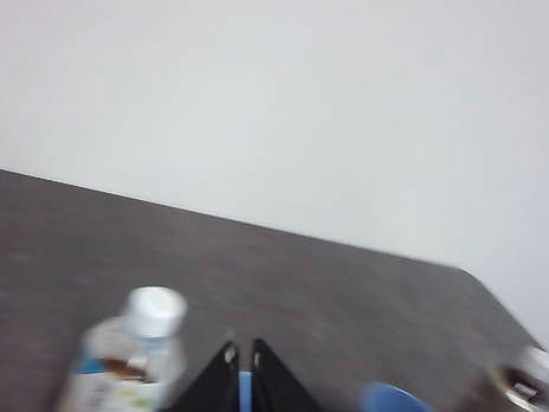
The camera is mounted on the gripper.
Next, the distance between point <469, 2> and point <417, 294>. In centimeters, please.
51.1 cm
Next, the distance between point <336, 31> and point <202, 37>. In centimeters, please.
20.4 cm
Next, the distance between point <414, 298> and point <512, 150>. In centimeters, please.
35.6 cm
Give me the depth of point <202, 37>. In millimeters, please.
755 mm
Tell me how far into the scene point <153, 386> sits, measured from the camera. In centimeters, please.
33.3 cm
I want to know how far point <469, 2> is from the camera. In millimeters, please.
870 mm
